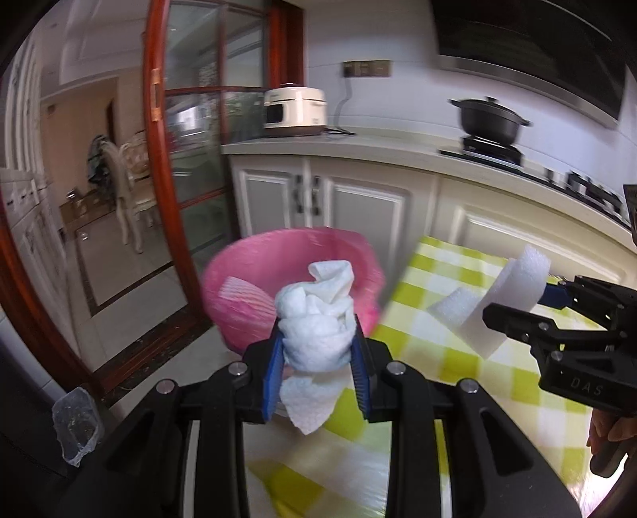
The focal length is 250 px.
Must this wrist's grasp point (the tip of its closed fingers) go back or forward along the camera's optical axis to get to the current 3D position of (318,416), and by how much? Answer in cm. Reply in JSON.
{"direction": "back", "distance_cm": 2.5}

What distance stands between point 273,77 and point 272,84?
39 mm

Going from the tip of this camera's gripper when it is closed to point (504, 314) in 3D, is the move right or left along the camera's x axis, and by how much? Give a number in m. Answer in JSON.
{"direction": "right", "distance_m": 0.118}

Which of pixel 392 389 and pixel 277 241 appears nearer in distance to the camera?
pixel 392 389

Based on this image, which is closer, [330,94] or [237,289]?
[237,289]

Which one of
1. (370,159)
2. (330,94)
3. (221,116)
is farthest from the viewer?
(330,94)

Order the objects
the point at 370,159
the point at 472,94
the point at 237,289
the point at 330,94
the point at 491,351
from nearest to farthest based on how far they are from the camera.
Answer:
the point at 491,351 → the point at 237,289 → the point at 370,159 → the point at 472,94 → the point at 330,94

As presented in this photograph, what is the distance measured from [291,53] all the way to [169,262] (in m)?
1.650

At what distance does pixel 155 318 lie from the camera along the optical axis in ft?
3.715

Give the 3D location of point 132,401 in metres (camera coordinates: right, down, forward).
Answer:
(-0.784, 0.590, 0.686)

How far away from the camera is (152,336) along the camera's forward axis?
3.329 feet

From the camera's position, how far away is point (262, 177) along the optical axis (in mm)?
834

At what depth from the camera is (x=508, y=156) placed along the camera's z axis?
524 mm

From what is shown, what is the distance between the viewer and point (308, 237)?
0.434 metres

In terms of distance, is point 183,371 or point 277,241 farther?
point 183,371

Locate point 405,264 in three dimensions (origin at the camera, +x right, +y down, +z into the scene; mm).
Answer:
(253, 6, 683)

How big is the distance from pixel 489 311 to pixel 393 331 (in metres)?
0.203

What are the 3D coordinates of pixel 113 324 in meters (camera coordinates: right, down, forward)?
(-1.213, 0.372, 1.046)

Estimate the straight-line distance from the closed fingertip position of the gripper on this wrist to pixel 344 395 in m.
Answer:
0.166

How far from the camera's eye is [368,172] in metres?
0.614

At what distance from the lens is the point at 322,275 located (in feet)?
0.387

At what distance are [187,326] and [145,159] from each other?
2509 mm

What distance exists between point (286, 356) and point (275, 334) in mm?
11

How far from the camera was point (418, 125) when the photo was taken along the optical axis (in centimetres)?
93.3

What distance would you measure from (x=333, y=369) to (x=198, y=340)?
115.3cm

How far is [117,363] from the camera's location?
0.830 m

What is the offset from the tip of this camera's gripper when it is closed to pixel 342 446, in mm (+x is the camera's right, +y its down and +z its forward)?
(25, 149, 64)
